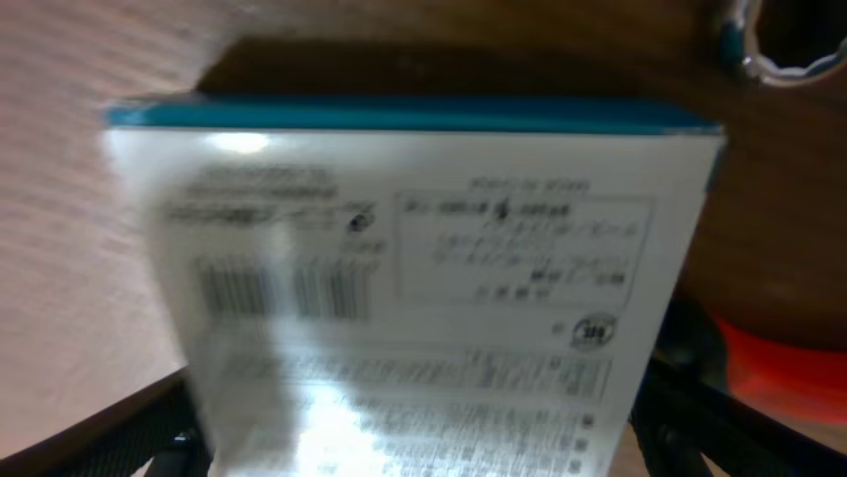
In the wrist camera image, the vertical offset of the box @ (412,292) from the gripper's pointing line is 0.04 meters up.
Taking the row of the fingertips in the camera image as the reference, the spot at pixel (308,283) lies above it.
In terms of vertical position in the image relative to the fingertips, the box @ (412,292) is further up.
